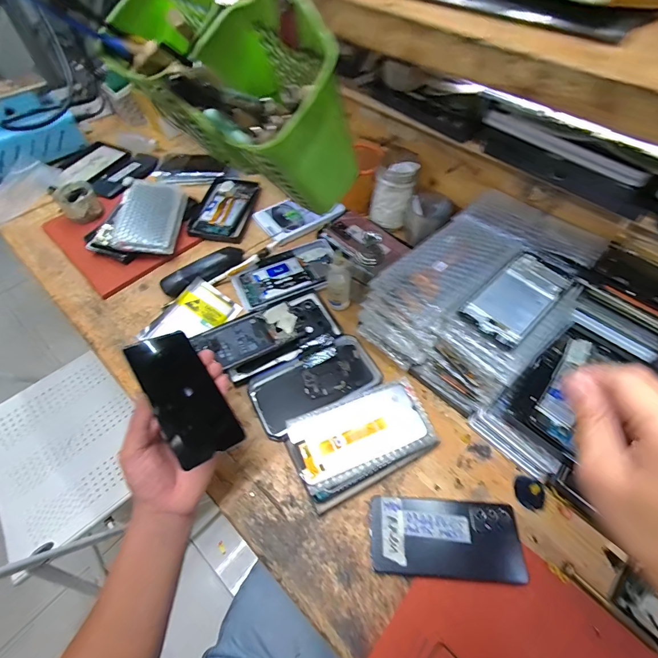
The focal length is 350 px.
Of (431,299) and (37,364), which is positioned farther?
(37,364)

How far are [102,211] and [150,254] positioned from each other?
0.148 meters

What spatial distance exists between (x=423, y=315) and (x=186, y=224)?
18.45 inches

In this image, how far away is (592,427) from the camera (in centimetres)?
22.7

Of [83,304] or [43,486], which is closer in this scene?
[83,304]

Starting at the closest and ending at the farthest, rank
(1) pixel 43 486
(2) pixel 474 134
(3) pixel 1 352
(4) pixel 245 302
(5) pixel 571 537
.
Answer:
(5) pixel 571 537
(2) pixel 474 134
(4) pixel 245 302
(1) pixel 43 486
(3) pixel 1 352

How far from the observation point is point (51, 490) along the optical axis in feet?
2.153

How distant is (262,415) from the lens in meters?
0.456

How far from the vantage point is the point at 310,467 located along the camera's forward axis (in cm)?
40.1

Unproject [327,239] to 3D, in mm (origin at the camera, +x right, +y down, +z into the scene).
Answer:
(-3, -164, 637)

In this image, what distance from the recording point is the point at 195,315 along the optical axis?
1.735 ft

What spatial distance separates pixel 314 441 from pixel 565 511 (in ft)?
0.995

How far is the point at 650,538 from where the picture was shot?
0.196 metres

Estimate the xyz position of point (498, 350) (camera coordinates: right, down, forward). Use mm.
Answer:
(188, 24, 385)

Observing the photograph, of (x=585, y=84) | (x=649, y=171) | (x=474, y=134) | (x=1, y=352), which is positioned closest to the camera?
(x=585, y=84)

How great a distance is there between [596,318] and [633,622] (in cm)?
33.0

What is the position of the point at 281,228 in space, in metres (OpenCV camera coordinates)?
(-0.087, -0.185, 0.641)

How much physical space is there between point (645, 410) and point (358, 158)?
55.5cm

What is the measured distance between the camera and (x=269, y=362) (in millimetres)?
503

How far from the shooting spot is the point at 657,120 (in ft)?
0.438

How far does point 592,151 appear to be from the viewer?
0.365 m

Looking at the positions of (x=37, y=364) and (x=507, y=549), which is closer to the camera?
(x=507, y=549)

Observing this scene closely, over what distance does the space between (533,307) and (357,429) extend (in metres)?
0.254
